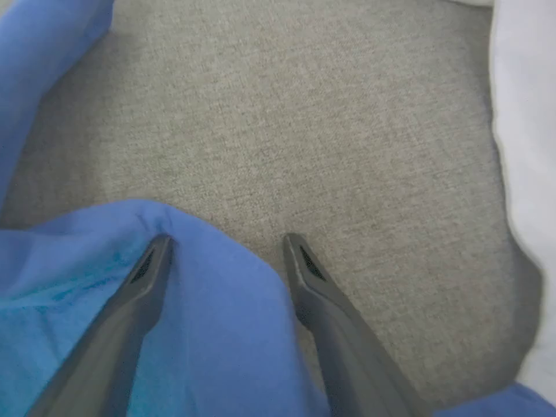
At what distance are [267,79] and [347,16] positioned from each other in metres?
0.057

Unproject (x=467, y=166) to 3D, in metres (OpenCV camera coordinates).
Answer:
(0.075, -0.017, 0.122)

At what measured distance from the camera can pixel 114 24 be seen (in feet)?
0.429

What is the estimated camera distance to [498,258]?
0.368ft

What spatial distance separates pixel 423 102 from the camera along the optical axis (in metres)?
0.128

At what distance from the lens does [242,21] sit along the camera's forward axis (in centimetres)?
13.6

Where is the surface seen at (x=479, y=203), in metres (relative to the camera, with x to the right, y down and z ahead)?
(0.077, -0.002, 0.118)

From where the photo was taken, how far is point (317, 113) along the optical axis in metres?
0.122

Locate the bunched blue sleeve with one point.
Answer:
(218, 324)

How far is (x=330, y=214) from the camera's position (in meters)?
0.112

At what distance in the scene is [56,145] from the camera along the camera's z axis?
0.362 feet

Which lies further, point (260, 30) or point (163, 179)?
point (260, 30)

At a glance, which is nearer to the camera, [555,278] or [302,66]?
[555,278]

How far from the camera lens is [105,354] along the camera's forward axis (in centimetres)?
5.7

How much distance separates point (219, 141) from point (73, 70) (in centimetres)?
8.3

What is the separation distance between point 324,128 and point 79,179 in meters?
0.104

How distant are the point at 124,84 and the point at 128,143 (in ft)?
0.102
